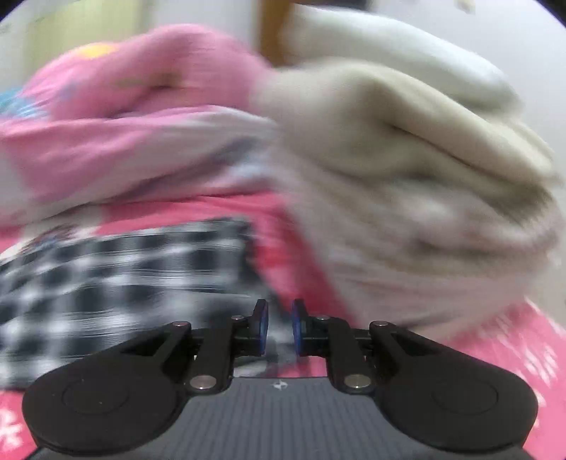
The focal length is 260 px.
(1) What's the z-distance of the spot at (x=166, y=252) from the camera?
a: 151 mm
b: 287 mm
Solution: b
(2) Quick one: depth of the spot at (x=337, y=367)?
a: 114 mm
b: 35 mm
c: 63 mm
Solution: c
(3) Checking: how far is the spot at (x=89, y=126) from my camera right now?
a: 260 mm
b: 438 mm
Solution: a
